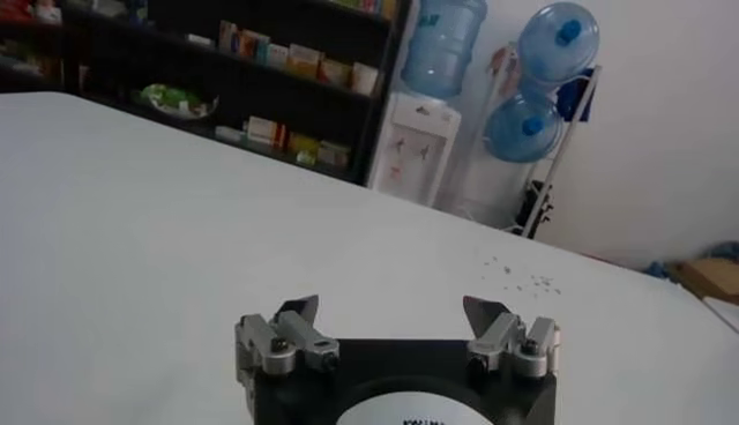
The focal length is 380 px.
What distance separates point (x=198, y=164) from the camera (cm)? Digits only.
58.1

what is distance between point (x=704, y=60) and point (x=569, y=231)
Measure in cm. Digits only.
91.1

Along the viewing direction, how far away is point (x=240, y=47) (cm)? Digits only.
180.1

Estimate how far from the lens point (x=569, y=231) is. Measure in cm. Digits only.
196.0

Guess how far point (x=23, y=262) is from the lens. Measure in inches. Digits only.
12.0

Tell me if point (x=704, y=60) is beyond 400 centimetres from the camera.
No

